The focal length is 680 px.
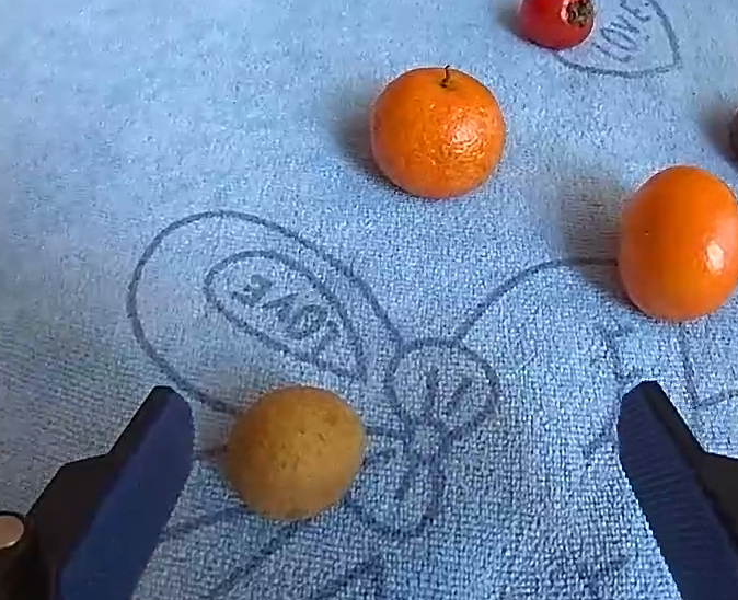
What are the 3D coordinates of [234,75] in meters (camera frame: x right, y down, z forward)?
(-0.050, -0.081, 0.233)

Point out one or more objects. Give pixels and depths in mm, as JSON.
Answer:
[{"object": "blue tablecloth", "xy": [303, 103], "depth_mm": 225}]

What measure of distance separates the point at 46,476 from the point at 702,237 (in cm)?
16.9

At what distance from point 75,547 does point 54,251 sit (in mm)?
131

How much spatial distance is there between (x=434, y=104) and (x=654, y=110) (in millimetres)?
102

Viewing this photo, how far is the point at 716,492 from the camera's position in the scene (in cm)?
7.9

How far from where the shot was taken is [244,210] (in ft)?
0.64

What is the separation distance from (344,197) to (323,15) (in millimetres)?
102

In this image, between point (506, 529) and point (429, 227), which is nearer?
point (506, 529)

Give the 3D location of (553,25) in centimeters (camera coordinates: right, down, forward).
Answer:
(7.2, -10.6, 24.0)

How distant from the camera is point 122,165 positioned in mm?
204

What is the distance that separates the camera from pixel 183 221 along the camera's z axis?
19.3 centimetres

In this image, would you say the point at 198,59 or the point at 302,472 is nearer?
the point at 302,472

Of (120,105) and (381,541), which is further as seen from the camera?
(120,105)

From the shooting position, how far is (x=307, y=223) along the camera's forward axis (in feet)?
0.64

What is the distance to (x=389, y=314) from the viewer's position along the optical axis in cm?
17.6

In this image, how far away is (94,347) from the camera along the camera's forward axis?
6.46 inches

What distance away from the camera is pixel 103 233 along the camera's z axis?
0.19 m
